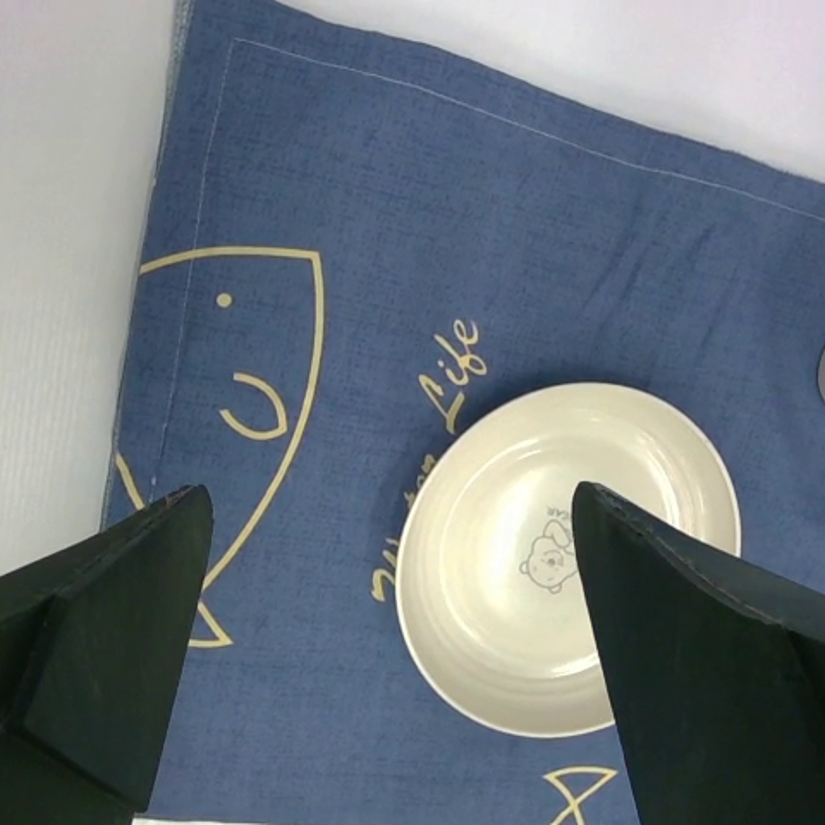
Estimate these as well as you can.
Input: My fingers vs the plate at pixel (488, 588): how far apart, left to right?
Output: 56mm right
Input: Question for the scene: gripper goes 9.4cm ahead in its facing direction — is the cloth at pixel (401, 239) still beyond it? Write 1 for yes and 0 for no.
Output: 1
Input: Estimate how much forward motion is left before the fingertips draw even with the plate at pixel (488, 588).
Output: 86mm
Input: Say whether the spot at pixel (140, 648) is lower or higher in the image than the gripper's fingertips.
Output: lower
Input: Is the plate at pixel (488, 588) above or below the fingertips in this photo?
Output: below
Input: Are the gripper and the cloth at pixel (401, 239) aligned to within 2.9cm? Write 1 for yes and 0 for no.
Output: 0
